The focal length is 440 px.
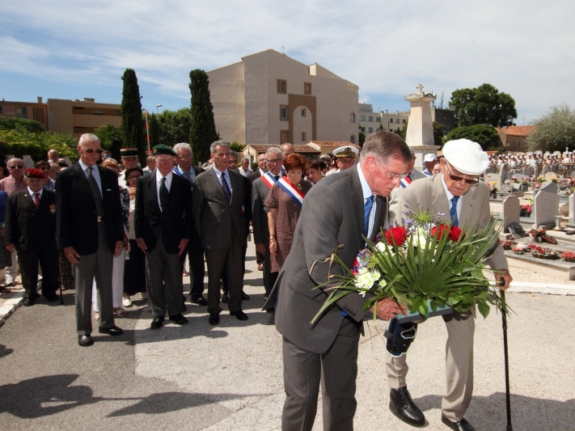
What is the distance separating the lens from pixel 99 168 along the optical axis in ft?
16.3

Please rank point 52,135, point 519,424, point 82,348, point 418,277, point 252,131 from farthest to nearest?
point 252,131, point 52,135, point 82,348, point 519,424, point 418,277

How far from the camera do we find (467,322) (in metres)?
3.07

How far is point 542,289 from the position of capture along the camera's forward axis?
654 cm

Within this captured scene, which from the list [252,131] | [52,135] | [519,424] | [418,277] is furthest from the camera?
[252,131]

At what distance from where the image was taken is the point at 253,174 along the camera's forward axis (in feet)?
30.9

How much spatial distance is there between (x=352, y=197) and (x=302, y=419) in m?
1.29

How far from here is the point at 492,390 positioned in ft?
12.3

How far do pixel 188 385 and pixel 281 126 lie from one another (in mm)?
53280

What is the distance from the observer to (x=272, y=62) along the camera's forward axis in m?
53.8

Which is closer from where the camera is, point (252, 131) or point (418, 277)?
point (418, 277)

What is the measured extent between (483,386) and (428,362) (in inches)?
21.8

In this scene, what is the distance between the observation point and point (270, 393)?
3724 mm

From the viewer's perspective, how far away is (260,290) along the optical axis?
6933 millimetres

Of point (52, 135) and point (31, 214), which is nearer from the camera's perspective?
point (31, 214)

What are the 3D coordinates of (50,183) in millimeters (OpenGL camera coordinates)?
(-4141, 552, -7550)

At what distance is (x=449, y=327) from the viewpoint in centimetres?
316

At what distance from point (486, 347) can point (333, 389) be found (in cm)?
277

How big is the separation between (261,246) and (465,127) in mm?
77516

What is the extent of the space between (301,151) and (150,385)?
1966 inches

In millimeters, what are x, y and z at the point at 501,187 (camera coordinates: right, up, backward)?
(9880, 1309, -20424)

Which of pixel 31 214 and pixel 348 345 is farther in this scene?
pixel 31 214

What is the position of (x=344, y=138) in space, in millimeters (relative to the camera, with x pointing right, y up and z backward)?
(7999, 10891, -62171)
